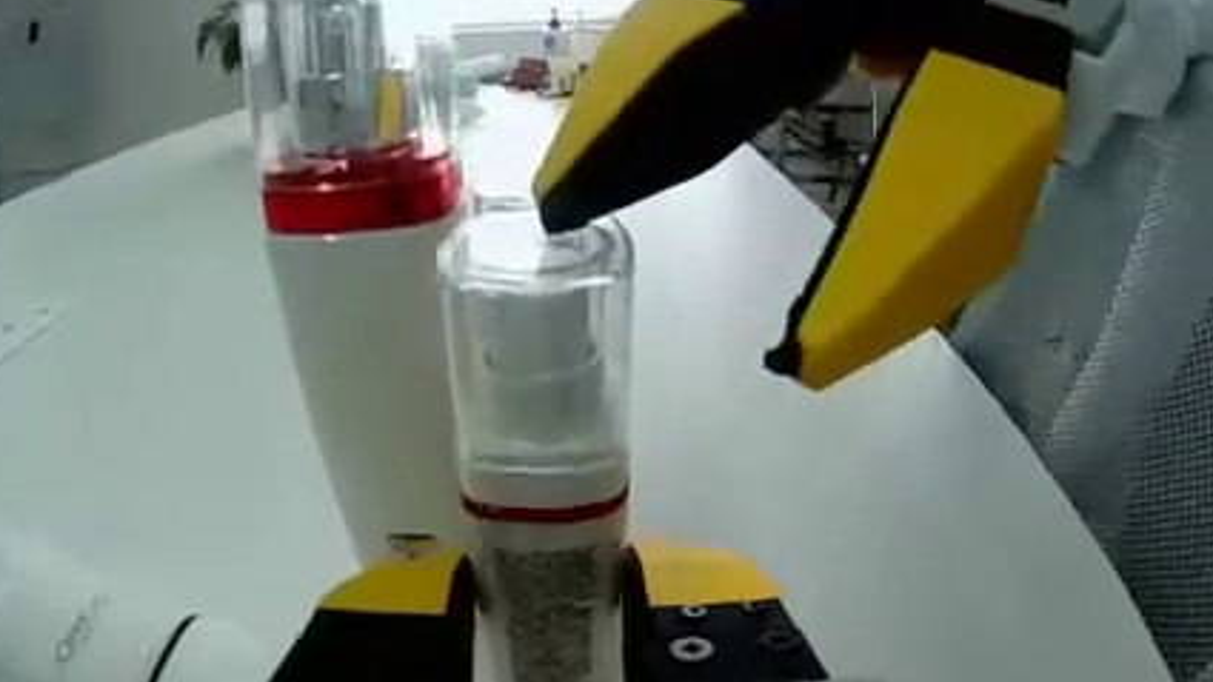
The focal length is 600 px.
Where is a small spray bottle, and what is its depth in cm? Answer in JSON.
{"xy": [538, 303], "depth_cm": 7.7}
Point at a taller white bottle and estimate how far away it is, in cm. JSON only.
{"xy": [346, 38], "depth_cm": 9.5}
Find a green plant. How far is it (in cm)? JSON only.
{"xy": [221, 32], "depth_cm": 76.3}
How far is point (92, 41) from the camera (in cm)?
213.5
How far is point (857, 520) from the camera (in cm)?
17.4
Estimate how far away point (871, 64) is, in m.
0.120
